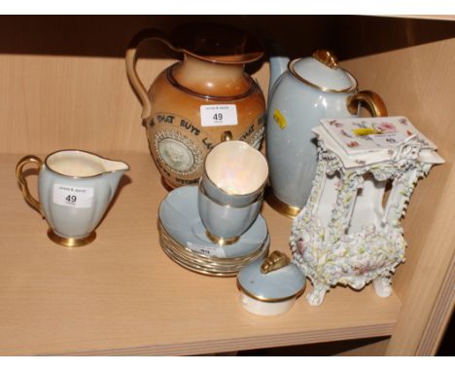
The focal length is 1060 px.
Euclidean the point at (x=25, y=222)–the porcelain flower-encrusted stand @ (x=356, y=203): 35.7 cm
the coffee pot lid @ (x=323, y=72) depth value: 113.4 cm
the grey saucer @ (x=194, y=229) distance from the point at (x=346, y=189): 19.6 cm
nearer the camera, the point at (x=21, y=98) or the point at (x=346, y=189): the point at (x=346, y=189)
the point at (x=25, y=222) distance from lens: 114.6 cm
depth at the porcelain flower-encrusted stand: 111.6 cm
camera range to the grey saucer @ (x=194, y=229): 114.9 cm
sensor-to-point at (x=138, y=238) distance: 115.3 cm
